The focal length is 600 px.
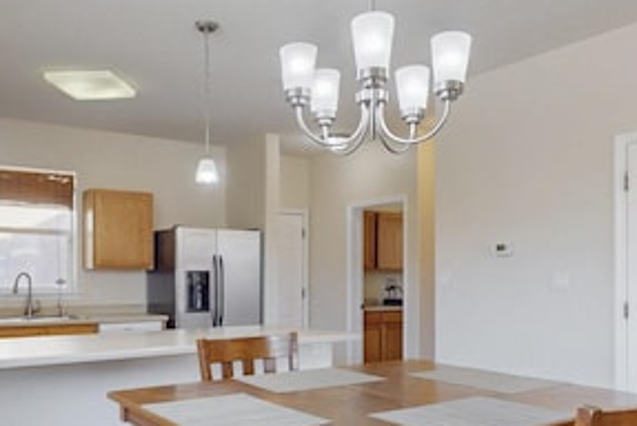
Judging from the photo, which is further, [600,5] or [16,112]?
[16,112]

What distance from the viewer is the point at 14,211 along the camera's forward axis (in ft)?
16.8

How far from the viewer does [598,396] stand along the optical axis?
6.68ft

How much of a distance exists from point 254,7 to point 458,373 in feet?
6.90

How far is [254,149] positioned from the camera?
604 cm

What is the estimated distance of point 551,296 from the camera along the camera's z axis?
13.3 ft

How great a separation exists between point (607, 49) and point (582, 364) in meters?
1.81

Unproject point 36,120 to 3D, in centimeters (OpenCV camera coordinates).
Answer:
(-254, -84, 520)

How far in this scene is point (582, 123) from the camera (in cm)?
405

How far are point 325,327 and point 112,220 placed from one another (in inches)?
107

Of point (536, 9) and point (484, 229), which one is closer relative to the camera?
point (536, 9)

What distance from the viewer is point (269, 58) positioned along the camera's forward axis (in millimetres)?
4034

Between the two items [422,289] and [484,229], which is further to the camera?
[422,289]

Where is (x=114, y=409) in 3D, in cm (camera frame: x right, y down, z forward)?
(-104, 100, 283)

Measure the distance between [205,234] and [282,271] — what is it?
1553mm

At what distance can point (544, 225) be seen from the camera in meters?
4.14

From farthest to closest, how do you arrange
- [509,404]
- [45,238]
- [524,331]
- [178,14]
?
[45,238] → [524,331] → [178,14] → [509,404]

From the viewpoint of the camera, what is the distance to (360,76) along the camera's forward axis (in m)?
2.13

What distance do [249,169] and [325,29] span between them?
2.64 metres

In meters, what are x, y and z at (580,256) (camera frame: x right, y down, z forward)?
(1.50, 0.29, 3.97)

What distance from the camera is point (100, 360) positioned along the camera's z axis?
2.68 m

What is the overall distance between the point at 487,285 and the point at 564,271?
0.51 m

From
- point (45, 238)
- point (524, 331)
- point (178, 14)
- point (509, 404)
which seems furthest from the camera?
point (45, 238)
